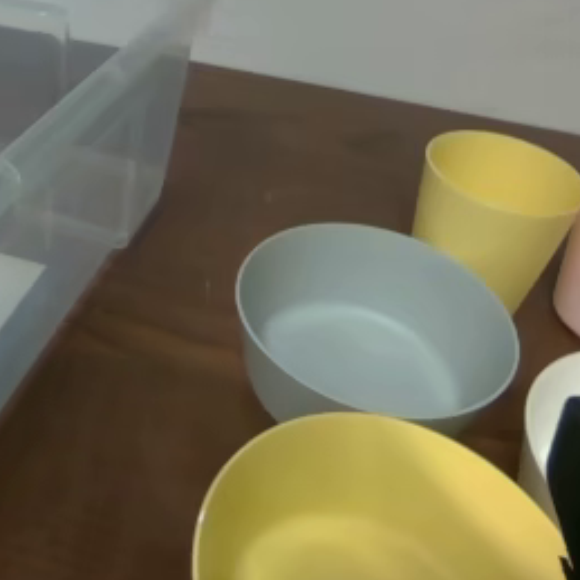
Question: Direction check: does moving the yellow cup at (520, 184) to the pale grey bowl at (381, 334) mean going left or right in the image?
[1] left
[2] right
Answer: 1

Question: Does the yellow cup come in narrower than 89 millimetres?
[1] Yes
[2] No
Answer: 1

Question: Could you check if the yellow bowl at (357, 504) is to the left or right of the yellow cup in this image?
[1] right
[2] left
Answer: 2

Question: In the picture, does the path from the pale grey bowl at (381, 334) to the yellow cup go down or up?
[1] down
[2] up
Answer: 2

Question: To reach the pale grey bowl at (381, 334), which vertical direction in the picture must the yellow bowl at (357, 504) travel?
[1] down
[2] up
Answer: 2

